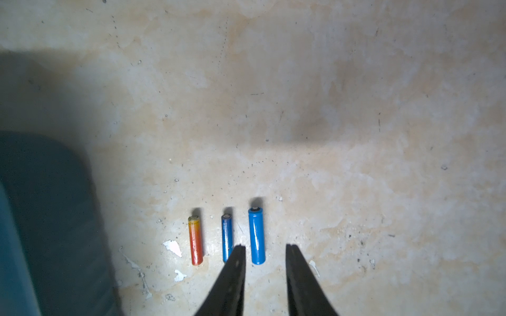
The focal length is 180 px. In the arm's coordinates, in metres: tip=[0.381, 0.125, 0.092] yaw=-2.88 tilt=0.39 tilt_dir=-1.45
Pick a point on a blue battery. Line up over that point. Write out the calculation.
Blue battery: at (255, 213)
Going straight down, the gripper lands at: (253, 206)
Offset right in the picture ≈ 0.001 m
Offset up in the picture ≈ -0.003 m
Picture right, in the arm's axes = (cos(yaw), sin(yaw)) = (cos(-2.88), sin(-2.88)) = (-0.966, -0.259)
Picture up, in the arm's axes = (-sin(yaw), cos(yaw)) = (0.259, -0.966)
Move = offset right × picture right + offset up × picture up = 0.001 × (-0.966, -0.259) + (-0.003) × (0.259, -0.966) = (-0.002, 0.003) m
Goal = tip + move = (0.381, 0.125) + (-0.002, 0.003) = (0.379, 0.128) m
Distance to move = √((-0.002)² + 0.003²) = 0.004 m
Lined up before the move (within 0.02 m)? 0.004 < 0.02, so yes
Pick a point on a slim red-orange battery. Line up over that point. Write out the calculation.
Slim red-orange battery: at (194, 221)
Going straight down, the gripper lands at: (253, 206)
Offset right in the picture ≈ -0.055 m
Offset up in the picture ≈ -0.010 m
Picture right, in the arm's axes = (cos(yaw), sin(yaw)) = (cos(-2.88), sin(-2.88)) = (-0.966, -0.259)
Picture up, in the arm's axes = (-sin(yaw), cos(yaw)) = (0.259, -0.966)
Move = offset right × picture right + offset up × picture up = -0.055 × (-0.966, -0.259) + (-0.010) × (0.259, -0.966) = (0.051, 0.024) m
Goal = tip + move = (0.381, 0.125) + (0.051, 0.024) = (0.432, 0.149) m
Distance to move = √(0.051² + 0.024²) = 0.056 m
Lined up before the move (within 0.02 m)? 0.056 ≥ 0.02, so no
